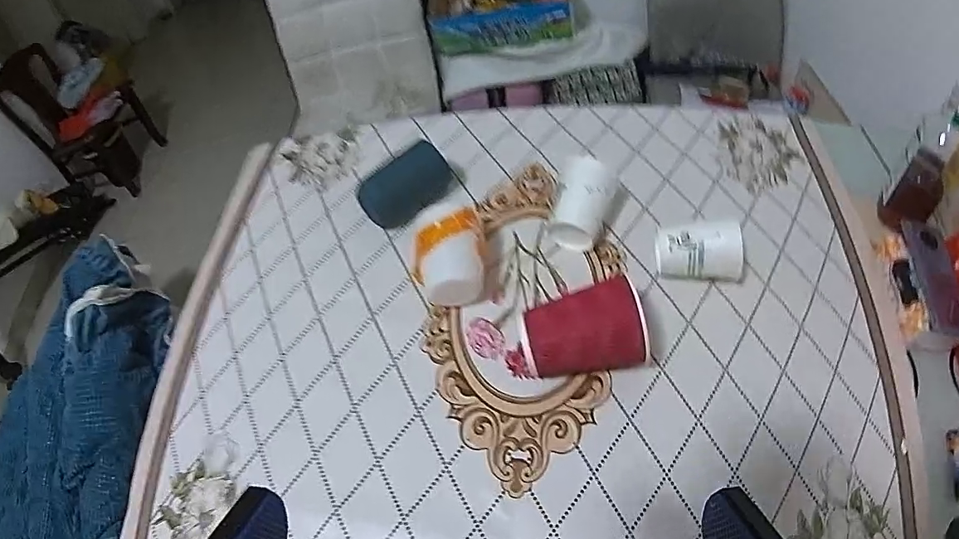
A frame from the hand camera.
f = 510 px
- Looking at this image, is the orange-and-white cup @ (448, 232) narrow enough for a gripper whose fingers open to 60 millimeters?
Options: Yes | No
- No
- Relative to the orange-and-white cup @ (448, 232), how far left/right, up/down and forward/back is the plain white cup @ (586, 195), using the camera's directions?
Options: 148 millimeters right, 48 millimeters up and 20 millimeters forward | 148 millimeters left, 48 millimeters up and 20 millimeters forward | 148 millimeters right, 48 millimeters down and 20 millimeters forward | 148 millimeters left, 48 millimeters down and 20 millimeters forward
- 148 millimeters right, 48 millimeters up and 20 millimeters forward
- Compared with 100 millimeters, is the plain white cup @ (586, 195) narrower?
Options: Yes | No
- Yes
